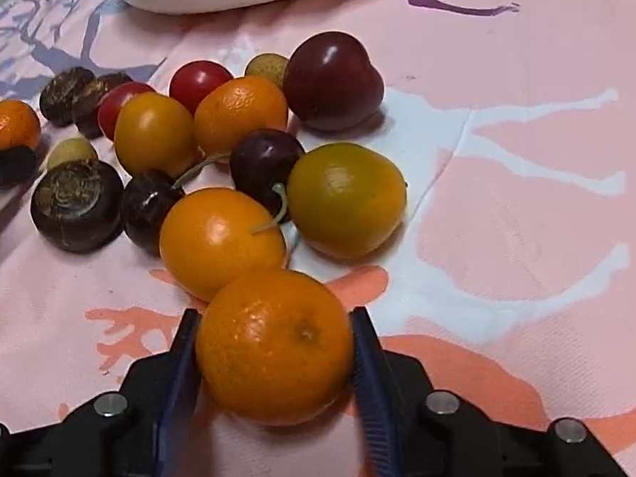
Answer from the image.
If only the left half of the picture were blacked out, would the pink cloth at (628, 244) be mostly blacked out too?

No.

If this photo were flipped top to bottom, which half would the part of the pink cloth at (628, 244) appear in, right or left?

Right.

